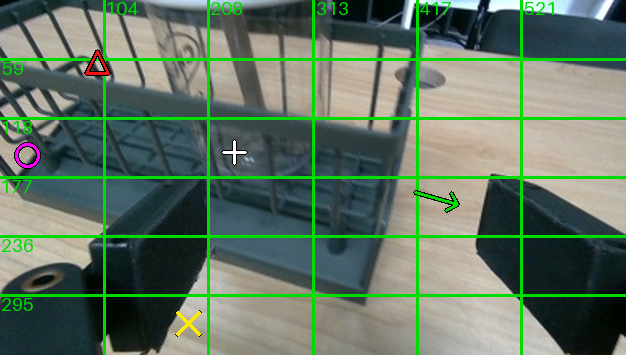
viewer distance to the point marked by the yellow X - 16.7 centimetres
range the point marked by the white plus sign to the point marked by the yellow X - 9.0 centimetres
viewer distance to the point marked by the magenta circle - 25.7 centimetres
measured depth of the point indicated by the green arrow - 22.6 centimetres
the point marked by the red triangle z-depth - 37.0 centimetres
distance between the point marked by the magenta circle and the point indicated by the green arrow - 31.4 centimetres
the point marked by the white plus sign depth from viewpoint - 14.6 centimetres
